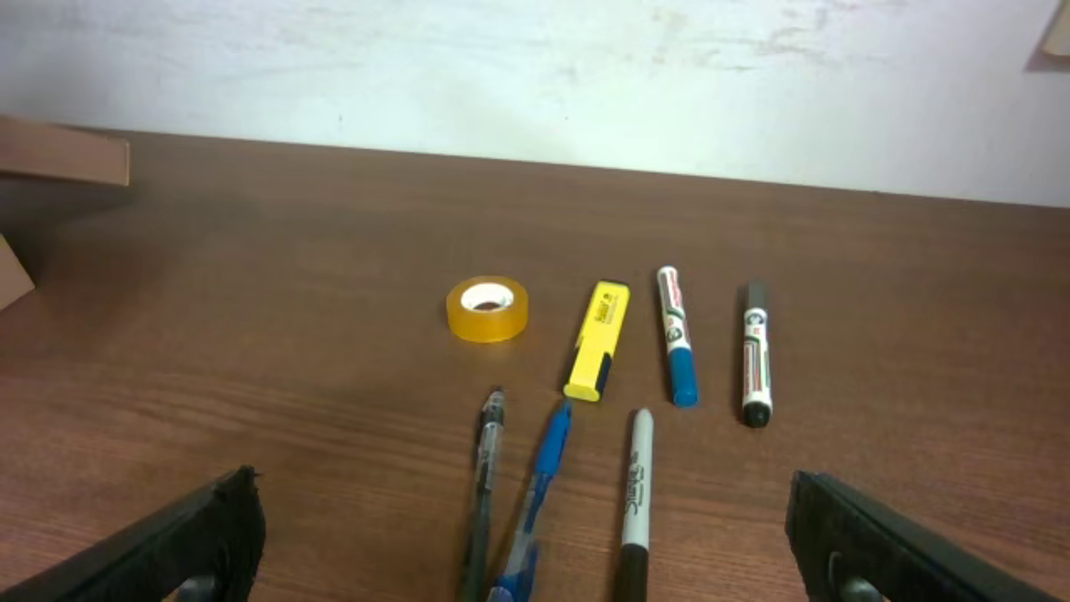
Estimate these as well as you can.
> Verify: width of the yellow tape roll > 10cm?
Options: Yes | No
No
